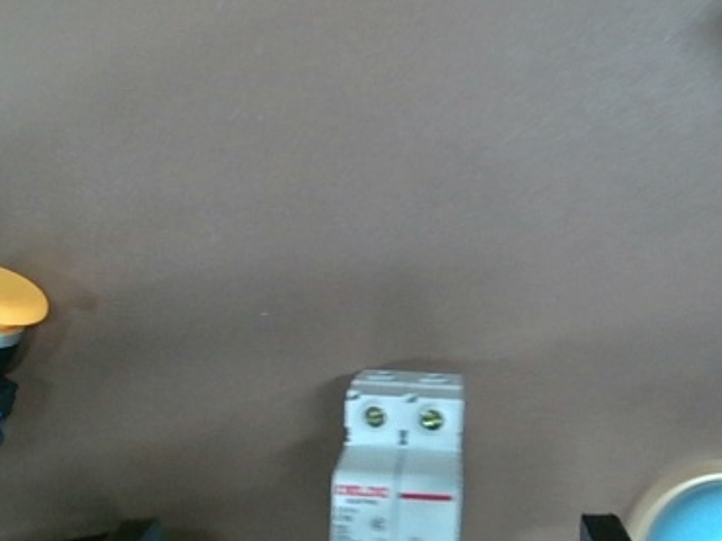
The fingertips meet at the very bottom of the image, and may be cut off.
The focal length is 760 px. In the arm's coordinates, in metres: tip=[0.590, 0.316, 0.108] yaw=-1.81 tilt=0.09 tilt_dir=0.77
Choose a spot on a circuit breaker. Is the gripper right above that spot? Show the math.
Circuit breaker: at (397, 501)
Going straight down, the gripper lands at: (399, 441)
Error right in the image ≈ 0.001 m
Error up in the image ≈ -0.011 m
Image right, in the arm's axes = (cos(yaw), sin(yaw)) = (cos(-1.81), sin(-1.81)) = (-0.237, -0.972)
Image up, in the arm's axes = (-sin(yaw), cos(yaw)) = (0.972, -0.237)
Move = error right × image right + error up × image up = 0.001 × (-0.237, -0.972) + (-0.011) × (0.972, -0.237) = (-0.011, 0.002) m
Goal = tip + move = (0.590, 0.316) + (-0.011, 0.002) = (0.579, 0.318) m
Distance to move = √((-0.011)² + 0.002²) = 0.011 m
Lined up (within 0.02 m)? 0.011 < 0.02, so yes
